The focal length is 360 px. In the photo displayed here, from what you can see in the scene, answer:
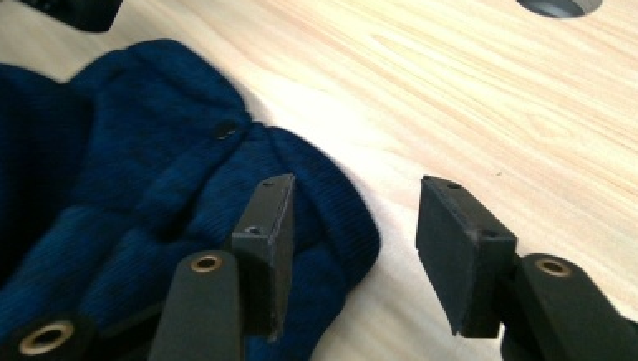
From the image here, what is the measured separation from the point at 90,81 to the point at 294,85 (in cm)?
11.0

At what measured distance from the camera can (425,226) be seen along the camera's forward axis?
0.10 metres

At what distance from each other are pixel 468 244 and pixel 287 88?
0.471ft

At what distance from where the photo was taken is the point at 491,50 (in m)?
0.19

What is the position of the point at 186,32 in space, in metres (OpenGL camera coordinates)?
(-0.082, 0.092, -0.221)

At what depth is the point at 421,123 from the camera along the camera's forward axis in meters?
0.17

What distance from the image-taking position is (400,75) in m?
0.19

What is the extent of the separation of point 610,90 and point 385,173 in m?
0.12

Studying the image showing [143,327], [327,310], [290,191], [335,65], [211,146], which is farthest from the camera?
[335,65]

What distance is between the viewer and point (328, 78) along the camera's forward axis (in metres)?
0.19

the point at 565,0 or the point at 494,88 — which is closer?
the point at 494,88

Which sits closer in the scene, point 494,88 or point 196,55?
point 494,88

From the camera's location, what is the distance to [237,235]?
7.0 cm

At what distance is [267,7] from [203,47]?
1.87 inches

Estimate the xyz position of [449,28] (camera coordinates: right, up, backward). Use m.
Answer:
(0.073, 0.084, -0.198)

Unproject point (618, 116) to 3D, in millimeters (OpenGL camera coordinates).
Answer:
(138, 29, -163)

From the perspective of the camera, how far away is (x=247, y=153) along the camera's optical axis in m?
0.17

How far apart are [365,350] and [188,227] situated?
0.08 metres

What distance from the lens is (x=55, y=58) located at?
0.737ft

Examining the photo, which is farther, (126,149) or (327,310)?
(126,149)

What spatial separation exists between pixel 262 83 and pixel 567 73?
0.15 metres

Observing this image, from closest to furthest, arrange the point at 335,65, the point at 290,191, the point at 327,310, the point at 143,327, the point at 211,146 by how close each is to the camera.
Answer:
the point at 143,327 < the point at 290,191 < the point at 327,310 < the point at 211,146 < the point at 335,65

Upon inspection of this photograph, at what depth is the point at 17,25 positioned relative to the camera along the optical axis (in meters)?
0.24
